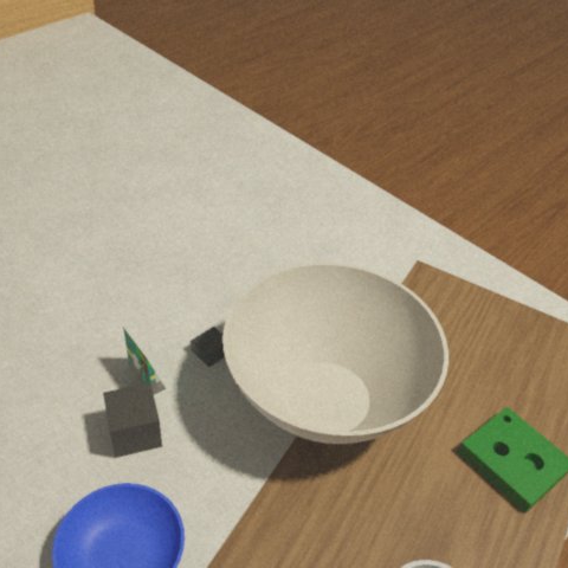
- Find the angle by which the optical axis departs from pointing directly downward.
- Around 45 degrees
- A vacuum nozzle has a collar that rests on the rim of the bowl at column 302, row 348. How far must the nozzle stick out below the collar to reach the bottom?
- Around 88 mm
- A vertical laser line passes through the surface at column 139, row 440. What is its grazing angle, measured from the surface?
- Around 0 degrees
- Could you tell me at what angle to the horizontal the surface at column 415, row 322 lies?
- Around 66 degrees
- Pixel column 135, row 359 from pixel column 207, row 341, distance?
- Around 77 mm
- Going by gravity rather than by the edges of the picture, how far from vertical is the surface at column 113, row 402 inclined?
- Around 90 degrees
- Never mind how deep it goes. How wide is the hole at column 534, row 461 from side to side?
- Around 18 mm
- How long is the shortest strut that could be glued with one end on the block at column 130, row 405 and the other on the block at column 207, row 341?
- Around 72 mm
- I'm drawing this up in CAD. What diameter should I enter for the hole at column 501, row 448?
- Around 16 mm
